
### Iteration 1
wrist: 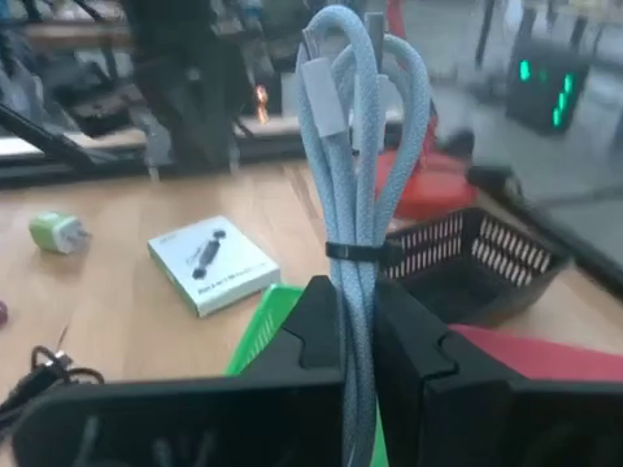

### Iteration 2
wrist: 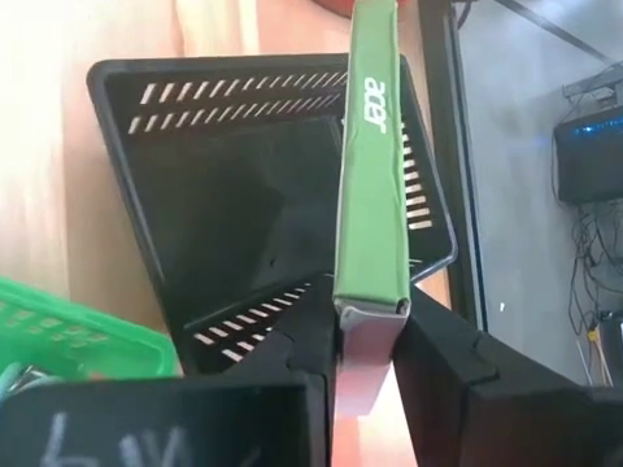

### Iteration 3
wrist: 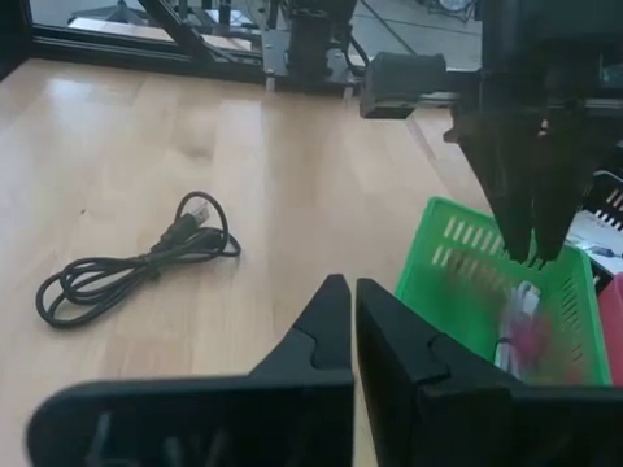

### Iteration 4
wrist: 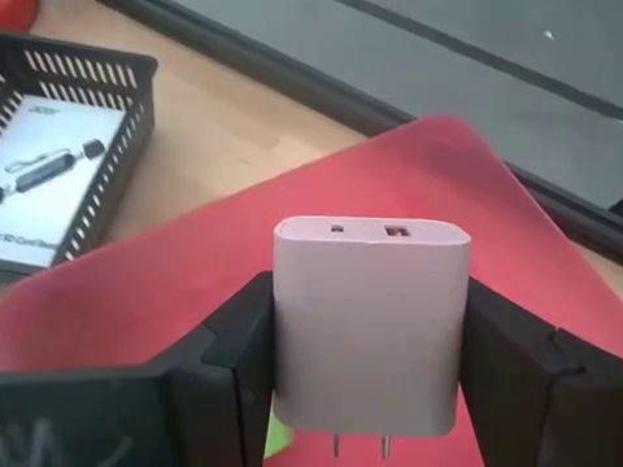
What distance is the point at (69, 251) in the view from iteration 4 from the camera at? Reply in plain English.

The scene depth at the point at (69, 251) in the view from iteration 4 is 22.4 cm.

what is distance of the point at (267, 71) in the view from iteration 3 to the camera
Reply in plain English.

The distance from the camera to the point at (267, 71) in the view from iteration 3 is 55.5 cm.

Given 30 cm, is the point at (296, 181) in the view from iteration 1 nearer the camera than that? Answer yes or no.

No.

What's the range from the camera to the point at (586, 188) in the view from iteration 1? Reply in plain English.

Measured from the camera, the point at (586, 188) in the view from iteration 1 is 247.8 cm away.

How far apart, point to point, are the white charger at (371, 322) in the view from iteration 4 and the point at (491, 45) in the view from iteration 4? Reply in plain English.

Straight-line distance, the white charger at (371, 322) in the view from iteration 4 to the point at (491, 45) in the view from iteration 4: 152.3 cm.

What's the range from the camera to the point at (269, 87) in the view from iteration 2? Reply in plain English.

The depth of the point at (269, 87) in the view from iteration 2 is 18.4 cm.

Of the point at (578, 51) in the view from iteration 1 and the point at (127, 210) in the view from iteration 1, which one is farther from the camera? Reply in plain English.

Comparing the point at (578, 51) in the view from iteration 1 and the point at (127, 210) in the view from iteration 1, the more distant object is the point at (578, 51) in the view from iteration 1.

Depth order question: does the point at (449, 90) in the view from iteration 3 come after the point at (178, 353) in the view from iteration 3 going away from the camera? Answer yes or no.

No.

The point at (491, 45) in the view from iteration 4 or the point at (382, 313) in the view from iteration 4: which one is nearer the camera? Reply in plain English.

Between the point at (382, 313) in the view from iteration 4 and the point at (491, 45) in the view from iteration 4, the nearer to the camera turns out to be the point at (382, 313) in the view from iteration 4.

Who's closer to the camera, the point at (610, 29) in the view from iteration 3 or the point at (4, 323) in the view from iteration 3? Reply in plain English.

Depth-wise, of the point at (610, 29) in the view from iteration 3 and the point at (4, 323) in the view from iteration 3, the nearer is the point at (610, 29) in the view from iteration 3.

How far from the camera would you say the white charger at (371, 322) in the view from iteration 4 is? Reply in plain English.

The white charger at (371, 322) in the view from iteration 4 lies at roughly 8.5 cm from the camera.

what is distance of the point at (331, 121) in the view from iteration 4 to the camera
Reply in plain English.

Relative to the camera, the point at (331, 121) in the view from iteration 4 sits at a depth of 31.6 cm.

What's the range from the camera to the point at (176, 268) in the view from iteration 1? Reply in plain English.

In camera coordinates, the point at (176, 268) in the view from iteration 1 has a depth of 39.3 cm.

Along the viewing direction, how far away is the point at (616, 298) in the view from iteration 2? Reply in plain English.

From the lens, the point at (616, 298) in the view from iteration 2 is about 274.5 cm away.

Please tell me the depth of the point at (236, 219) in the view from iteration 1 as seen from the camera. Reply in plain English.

Relative to the camera, the point at (236, 219) in the view from iteration 1 sits at a depth of 49.6 cm.

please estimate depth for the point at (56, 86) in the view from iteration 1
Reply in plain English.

The z-distance from the camera to the point at (56, 86) in the view from iteration 1 is 28.2 cm.

